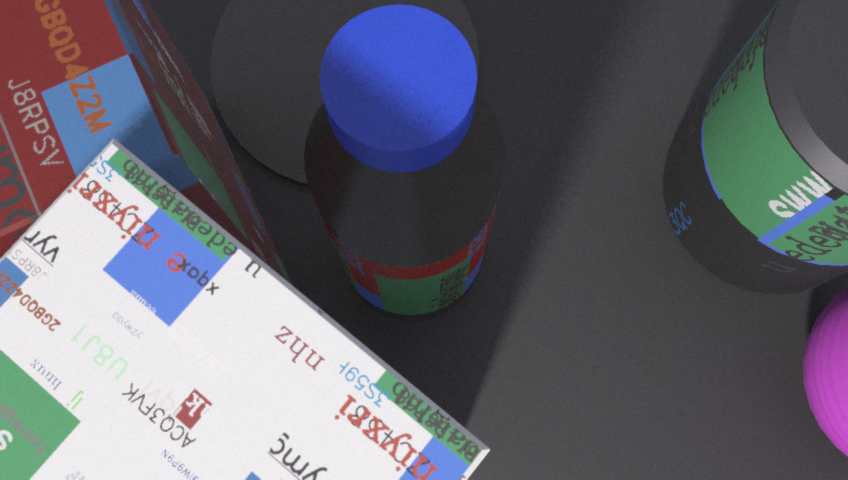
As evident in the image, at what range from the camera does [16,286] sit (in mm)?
129

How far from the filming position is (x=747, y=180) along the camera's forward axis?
0.831 feet

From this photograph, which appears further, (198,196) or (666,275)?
(666,275)

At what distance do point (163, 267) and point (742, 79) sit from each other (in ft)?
0.57

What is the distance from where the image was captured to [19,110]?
161mm

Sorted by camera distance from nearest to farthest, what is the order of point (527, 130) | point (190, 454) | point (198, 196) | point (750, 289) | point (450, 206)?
point (190, 454) → point (198, 196) → point (450, 206) → point (750, 289) → point (527, 130)

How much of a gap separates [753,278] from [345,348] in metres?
0.21

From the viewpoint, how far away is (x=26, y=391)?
12.5cm

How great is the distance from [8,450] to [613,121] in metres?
0.26

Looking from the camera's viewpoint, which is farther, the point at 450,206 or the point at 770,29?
the point at 770,29

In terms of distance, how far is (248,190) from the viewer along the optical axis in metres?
0.33

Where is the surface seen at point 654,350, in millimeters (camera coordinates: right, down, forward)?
(79, 38, 317)

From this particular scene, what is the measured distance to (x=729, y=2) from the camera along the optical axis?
348mm

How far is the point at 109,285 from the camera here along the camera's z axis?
12.9 centimetres

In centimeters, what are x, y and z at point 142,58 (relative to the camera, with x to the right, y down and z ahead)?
(-5.3, -3.4, 17.6)

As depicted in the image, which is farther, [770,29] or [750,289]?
[750,289]

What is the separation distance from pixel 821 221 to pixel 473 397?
0.419ft

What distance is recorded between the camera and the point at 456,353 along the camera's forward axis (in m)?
0.32

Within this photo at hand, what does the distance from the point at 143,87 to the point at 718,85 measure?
17.8 centimetres

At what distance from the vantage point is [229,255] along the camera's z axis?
0.13 metres

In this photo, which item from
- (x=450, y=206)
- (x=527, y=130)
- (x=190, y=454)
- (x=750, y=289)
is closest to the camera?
(x=190, y=454)

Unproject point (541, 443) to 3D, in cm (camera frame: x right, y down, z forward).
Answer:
(3.9, 6.8, 31.0)

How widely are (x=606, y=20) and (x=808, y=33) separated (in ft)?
0.42
